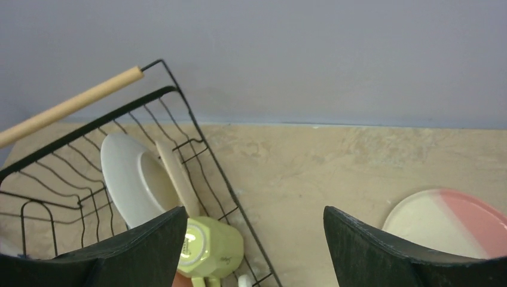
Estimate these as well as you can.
**How much lateral travel brings the tool tip in line with the white plate at x=143, y=194? I need it in cm. Leave out the unit. Use signs: + is right.**
-14.4

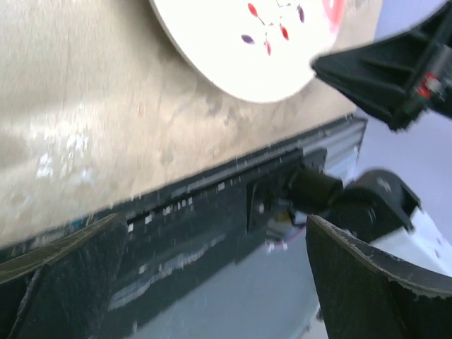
**How much lateral travel brings the tool tip in line with the white plate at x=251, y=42? I need it in cm. Leave out the unit. Use signs: + is right.**
2.4

